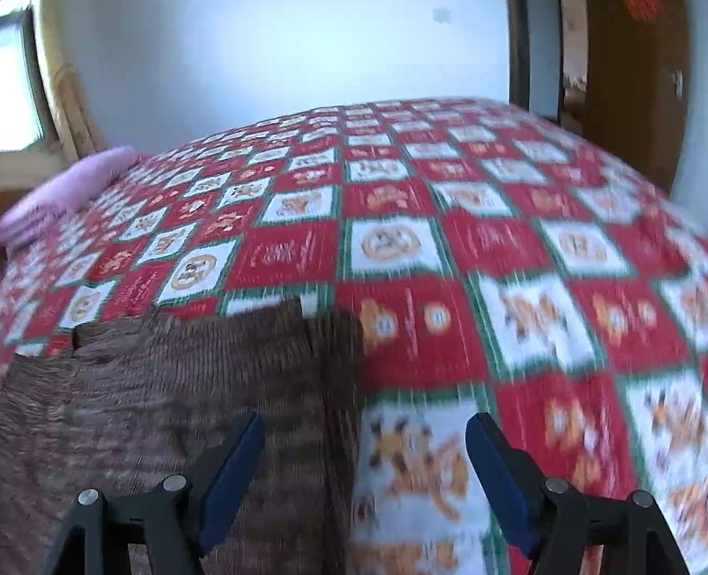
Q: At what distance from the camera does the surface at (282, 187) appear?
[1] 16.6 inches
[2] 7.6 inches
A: 1
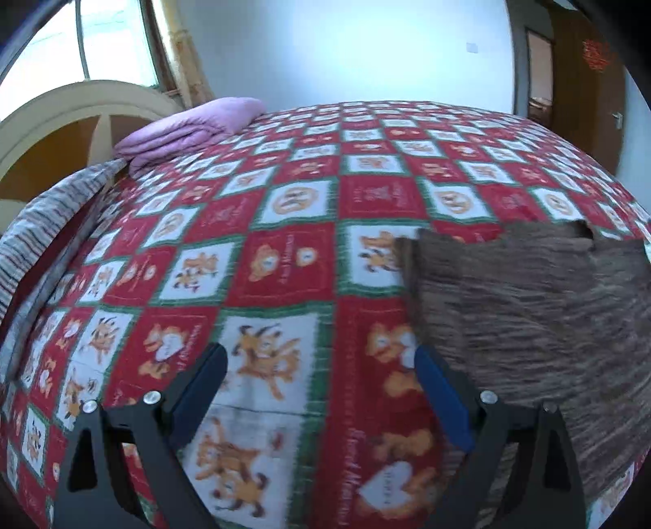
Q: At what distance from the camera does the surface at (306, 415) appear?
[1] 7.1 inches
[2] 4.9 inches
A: 2
